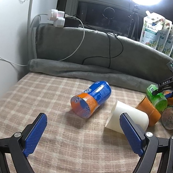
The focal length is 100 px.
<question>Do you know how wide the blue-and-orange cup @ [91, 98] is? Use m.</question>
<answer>Probably around 0.055m.</answer>
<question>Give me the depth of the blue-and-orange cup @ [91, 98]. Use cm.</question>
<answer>That's 23.6cm.</answer>
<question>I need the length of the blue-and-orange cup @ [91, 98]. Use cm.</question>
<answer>My estimate is 12.5cm.</answer>
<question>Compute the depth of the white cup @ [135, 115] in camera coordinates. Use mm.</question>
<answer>It's 196mm away.</answer>
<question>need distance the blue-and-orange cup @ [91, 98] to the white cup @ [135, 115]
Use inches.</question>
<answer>Somewhere around 4.4in.</answer>
